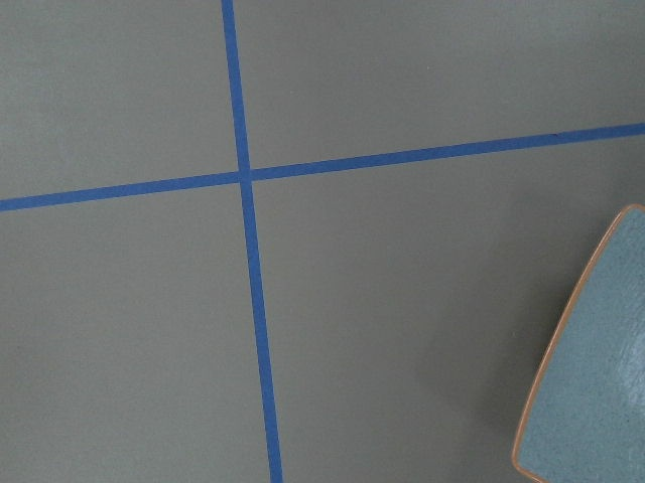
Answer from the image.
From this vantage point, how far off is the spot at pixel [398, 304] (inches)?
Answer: 15.5 inches
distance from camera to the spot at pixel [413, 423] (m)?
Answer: 0.386 metres
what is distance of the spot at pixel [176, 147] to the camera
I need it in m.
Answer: 0.405 metres
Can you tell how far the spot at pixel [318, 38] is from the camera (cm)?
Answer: 40.8 centimetres
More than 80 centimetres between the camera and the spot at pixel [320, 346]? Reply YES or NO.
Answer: NO
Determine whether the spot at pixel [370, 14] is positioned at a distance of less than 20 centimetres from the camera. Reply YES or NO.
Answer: NO
